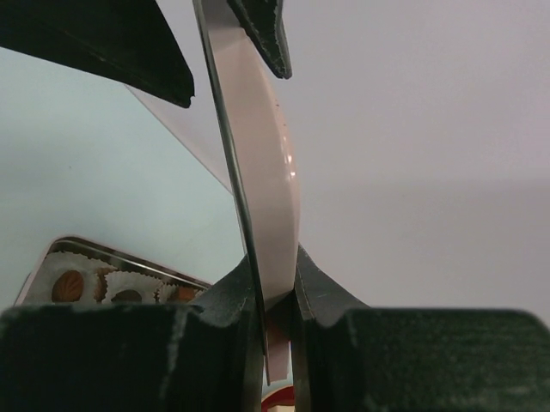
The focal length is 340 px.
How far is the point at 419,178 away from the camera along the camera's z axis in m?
0.561

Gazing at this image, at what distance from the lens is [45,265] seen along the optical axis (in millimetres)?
299

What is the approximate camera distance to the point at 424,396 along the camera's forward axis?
2.9 cm

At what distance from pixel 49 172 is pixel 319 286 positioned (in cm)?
42.2

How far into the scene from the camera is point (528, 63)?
46.9 cm

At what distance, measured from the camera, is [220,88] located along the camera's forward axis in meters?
0.076

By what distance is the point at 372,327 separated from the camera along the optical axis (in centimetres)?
3.3

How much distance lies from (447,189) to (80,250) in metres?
0.531

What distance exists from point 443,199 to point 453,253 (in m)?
0.103

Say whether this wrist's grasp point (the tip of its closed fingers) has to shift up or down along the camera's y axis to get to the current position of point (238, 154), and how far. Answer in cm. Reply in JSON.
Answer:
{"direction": "up", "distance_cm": 2.9}

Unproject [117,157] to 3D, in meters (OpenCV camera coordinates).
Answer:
(-0.239, -0.075, 0.495)

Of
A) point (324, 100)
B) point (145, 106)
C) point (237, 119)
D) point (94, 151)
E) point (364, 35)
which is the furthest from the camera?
point (145, 106)

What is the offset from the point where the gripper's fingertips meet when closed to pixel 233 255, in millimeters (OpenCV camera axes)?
(-71, 58, 383)

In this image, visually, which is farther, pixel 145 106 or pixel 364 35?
pixel 145 106

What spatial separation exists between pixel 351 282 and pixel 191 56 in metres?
0.517

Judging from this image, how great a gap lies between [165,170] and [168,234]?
0.141 m

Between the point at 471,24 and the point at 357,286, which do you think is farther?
the point at 357,286

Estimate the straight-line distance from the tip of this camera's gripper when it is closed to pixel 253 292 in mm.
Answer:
61

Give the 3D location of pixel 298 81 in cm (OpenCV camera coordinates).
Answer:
(3.3, -21.1, 56.1)

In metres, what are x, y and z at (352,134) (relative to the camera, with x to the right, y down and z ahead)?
(0.124, -0.125, 0.566)

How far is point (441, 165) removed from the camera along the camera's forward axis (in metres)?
0.546

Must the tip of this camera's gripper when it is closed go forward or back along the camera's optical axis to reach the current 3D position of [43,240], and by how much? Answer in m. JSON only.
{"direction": "forward", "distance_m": 0.189}

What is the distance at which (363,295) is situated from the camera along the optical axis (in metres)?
0.663

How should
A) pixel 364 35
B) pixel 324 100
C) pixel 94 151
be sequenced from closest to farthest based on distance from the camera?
pixel 94 151
pixel 364 35
pixel 324 100

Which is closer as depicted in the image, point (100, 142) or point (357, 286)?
point (100, 142)

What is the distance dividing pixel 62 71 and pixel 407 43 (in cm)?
54.8

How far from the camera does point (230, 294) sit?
0.279ft
